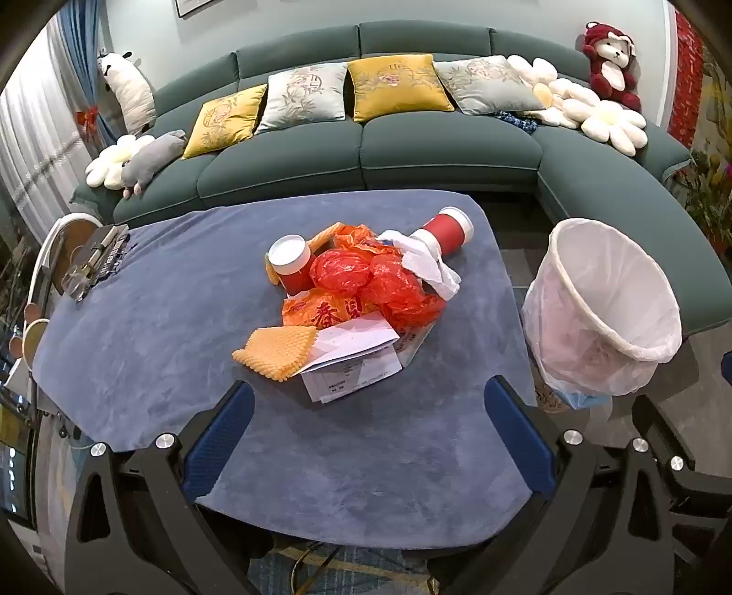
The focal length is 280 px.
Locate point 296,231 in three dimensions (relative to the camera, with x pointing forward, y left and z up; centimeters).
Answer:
(50.6, 13.3, 12.0)

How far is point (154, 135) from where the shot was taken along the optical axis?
4.053ft

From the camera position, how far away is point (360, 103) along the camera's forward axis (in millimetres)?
1029

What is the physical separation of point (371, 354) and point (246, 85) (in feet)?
5.424

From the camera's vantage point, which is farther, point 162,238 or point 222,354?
point 162,238

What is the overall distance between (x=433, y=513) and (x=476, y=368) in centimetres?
17.2

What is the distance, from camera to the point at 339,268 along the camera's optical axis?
29.1 centimetres

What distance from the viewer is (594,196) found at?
23.13 inches

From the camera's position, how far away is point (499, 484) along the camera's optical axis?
21.6cm

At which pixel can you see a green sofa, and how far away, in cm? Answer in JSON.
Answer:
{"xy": [366, 151], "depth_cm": 90.7}

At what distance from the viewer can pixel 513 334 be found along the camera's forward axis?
1.069ft

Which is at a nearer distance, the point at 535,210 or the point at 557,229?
the point at 557,229

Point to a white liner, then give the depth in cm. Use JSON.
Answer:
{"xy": [604, 306], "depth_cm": 37.4}

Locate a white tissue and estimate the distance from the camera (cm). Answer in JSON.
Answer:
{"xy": [430, 265], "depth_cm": 30.6}

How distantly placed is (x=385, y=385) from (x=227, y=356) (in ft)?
0.722

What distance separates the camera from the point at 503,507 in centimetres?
19.9

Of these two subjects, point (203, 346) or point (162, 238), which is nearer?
point (203, 346)

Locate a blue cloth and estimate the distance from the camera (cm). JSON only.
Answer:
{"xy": [160, 320], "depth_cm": 40.6}

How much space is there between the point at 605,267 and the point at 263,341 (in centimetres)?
54.4

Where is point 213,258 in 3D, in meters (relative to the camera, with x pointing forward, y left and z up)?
(0.490, 0.301, 0.072)

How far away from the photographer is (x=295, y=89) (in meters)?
1.014
